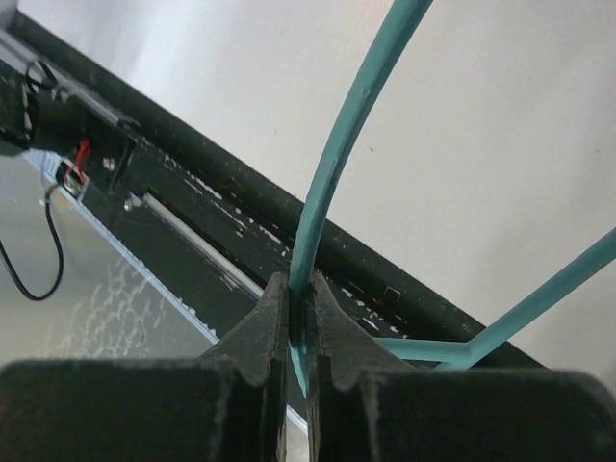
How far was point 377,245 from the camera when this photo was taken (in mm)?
340

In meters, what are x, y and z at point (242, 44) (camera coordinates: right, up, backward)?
(-0.064, 0.181, -0.400)

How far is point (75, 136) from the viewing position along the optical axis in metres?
0.482

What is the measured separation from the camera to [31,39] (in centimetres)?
57.6

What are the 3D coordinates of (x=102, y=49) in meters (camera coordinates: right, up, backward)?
(-0.251, 0.221, -0.499)

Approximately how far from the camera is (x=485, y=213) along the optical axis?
0.302 metres

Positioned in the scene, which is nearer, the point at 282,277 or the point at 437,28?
the point at 282,277

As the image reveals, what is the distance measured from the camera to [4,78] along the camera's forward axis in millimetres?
400

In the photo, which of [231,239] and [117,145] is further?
[117,145]

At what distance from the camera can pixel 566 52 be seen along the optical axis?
277 mm

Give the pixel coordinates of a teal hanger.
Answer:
(345, 135)

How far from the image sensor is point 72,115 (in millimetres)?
477

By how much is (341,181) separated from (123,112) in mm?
297

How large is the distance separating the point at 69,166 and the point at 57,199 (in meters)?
0.051

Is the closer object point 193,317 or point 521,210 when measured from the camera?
point 521,210

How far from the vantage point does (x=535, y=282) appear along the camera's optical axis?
0.941ft

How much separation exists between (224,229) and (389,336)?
0.614ft

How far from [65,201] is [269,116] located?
31.6 cm
